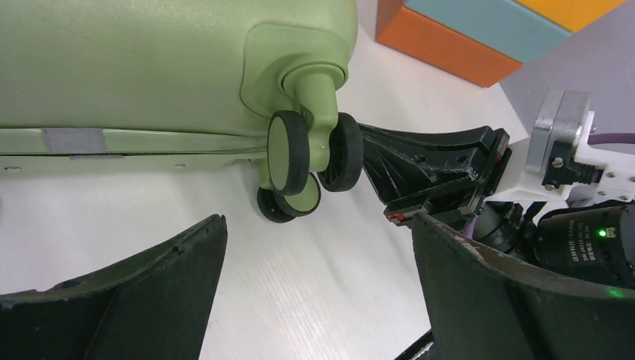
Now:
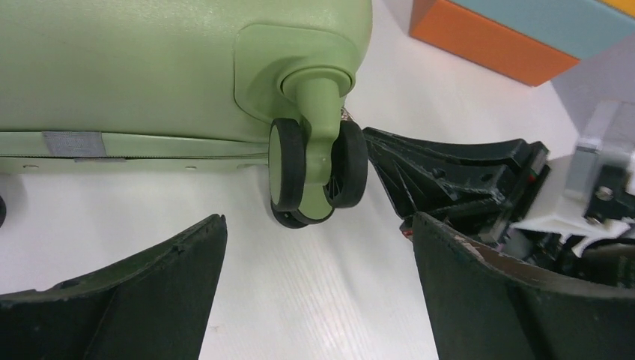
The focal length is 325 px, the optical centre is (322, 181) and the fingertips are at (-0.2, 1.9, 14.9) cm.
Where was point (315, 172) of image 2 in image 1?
[315, 158]
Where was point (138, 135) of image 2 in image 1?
[139, 130]
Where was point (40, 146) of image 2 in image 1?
[38, 143]
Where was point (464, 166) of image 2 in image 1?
[441, 151]
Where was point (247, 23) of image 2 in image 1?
[256, 23]
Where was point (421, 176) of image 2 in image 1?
[403, 163]
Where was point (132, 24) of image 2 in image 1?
[151, 21]
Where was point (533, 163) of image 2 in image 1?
[498, 146]
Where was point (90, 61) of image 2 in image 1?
[107, 57]
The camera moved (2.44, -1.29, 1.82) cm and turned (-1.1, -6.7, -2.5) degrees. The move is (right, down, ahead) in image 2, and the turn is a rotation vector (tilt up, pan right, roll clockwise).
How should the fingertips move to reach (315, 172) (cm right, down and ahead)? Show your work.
Match in image 1: (315, 158)
Lens distortion: small
With the camera's turn undone = (315, 158) rotated by (1.1, 6.7, 2.5) degrees = (354, 152)
Disparity in x = 354 - 315 = 39 px
Pixels from centre = 354 - 322 = 32 px
Depth = (focal length * move right - pixels from centre * move ahead) / disparity = (325 * 2.44 - 32 * 1.82) / 39 = (793 - 58.24) / 39 = 734.76 / 39 = 18.8 cm
Right of the camera = (x - centre x) * depth / focal length = (315 - 322) * 18.8 / 325 = -0.4 cm
Down from the camera = (y - centre y) * depth / focal length = (172 - 181) * 18.8 / 325 = -0.5 cm
Offset = (right, down, depth) - fingertips = (-0.4, -0.5, 18.8) - (-0.2, 1.9, 14.9) = (-0.2, -2.4, 3.9) cm
Would closing now pinch that exact spot? no
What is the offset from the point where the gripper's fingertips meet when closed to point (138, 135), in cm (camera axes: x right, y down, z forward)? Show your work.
Match in image 1: (139, 130)
Lens distortion: small
With the camera's turn undone = (139, 130) rotated by (1.1, 6.7, 2.5) degrees = (188, 120)
Disparity in x = 188 - 138 = 50 px
Pixels from centre = 188 - 322 = -134 px
Depth = (focal length * move right - pixels from centre * move ahead) / disparity = (325 * 2.44 - (-134) * 1.82) / 50 = (793 - (-243.88)) / 50 = 1036.88 / 50 = 20.7 cm
Right of the camera = (x - centre x) * depth / focal length = (138 - 322) * 20.7 / 325 = -11.7 cm
Down from the camera = (y - centre y) * depth / focal length = (135 - 181) * 20.7 / 325 = -2.9 cm
Offset = (right, down, depth) - fingertips = (-11.7, -2.9, 20.7) - (-0.2, 1.9, 14.9) = (-11.5, -4.8, 5.8) cm
Would closing now pinch that exact spot? no
